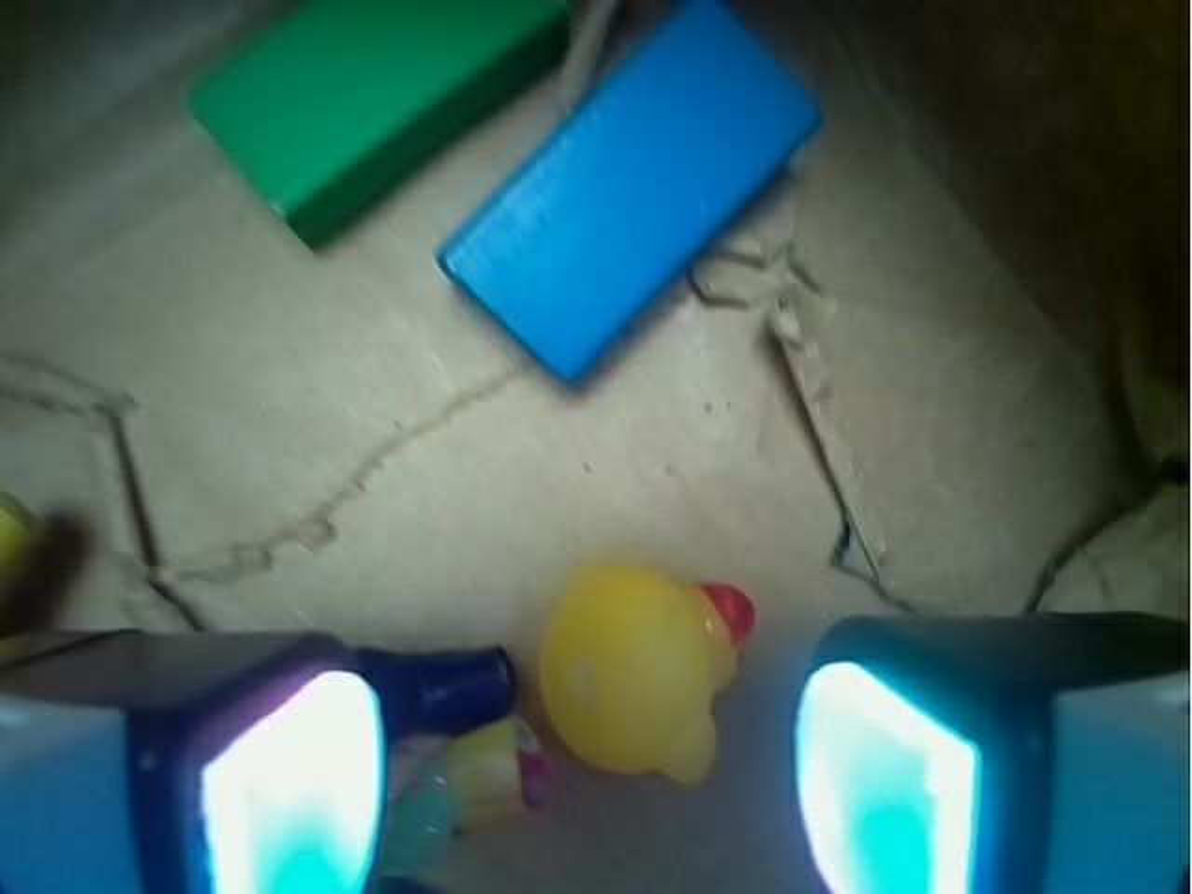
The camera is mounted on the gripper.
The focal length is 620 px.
the yellow duck at (x=639, y=647) real width (mm)	27
the blue block at (x=643, y=176) camera range (mm)	93
the green block at (x=349, y=94) depth value (mm)	97
